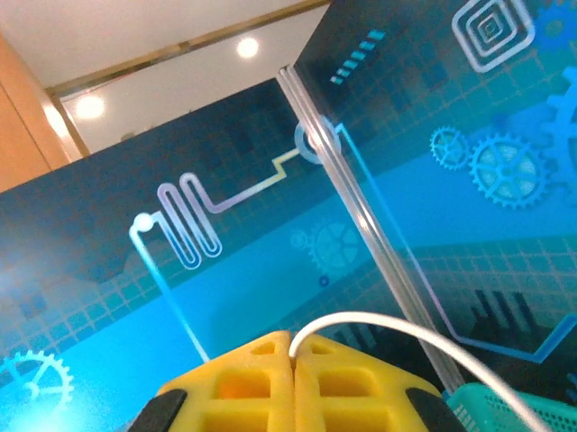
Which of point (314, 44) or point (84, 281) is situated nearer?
point (84, 281)

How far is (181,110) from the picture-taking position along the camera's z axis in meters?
2.599

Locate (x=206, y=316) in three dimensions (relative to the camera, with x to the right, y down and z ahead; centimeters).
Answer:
(-18.4, 21.6, 78.4)

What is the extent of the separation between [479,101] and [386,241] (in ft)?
1.476

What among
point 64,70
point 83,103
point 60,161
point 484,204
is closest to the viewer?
point 484,204

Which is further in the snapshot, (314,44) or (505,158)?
(314,44)

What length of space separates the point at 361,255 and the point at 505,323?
34.7 centimetres

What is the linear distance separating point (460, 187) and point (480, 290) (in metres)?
0.228

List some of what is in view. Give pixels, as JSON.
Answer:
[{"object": "white cable", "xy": [350, 315]}]

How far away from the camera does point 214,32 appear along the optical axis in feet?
8.654

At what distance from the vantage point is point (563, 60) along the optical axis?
16.06 inches

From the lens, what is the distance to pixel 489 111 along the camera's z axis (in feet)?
1.684

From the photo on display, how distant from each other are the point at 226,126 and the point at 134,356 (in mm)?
552

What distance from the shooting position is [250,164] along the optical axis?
856 mm

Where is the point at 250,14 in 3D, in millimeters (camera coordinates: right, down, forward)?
(-305, -1579, 2695)

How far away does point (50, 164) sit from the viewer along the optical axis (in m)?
1.579

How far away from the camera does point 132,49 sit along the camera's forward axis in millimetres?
2305

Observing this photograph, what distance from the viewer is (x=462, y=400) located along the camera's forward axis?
732 millimetres
